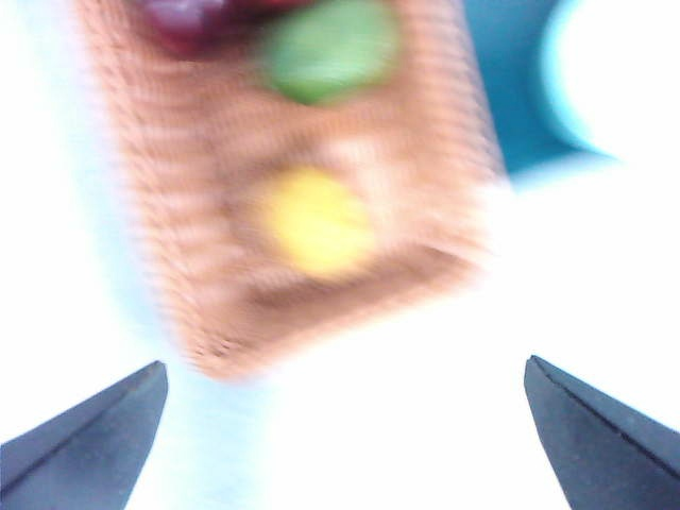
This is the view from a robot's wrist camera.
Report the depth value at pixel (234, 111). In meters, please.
Approx. 0.326 m

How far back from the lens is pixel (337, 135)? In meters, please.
Approx. 0.330 m

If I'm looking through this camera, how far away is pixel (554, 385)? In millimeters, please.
Approx. 105 mm

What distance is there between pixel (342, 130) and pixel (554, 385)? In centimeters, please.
Approx. 25.7 cm

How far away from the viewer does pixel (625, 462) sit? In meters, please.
Approx. 0.084 m

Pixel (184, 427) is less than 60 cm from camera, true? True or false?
True

